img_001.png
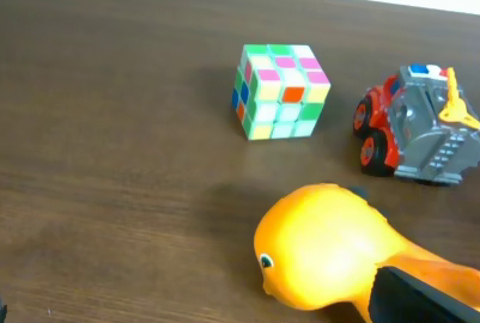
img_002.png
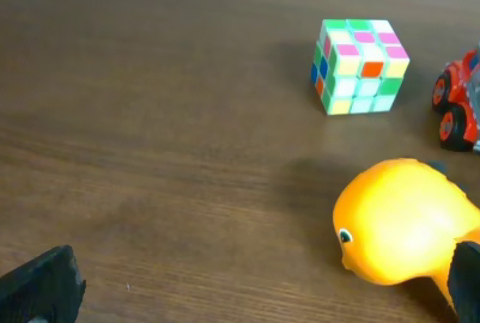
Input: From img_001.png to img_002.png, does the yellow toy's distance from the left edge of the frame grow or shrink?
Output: Grow
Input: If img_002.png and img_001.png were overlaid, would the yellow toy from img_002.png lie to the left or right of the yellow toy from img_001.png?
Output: Right
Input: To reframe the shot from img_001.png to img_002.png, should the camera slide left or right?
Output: Left
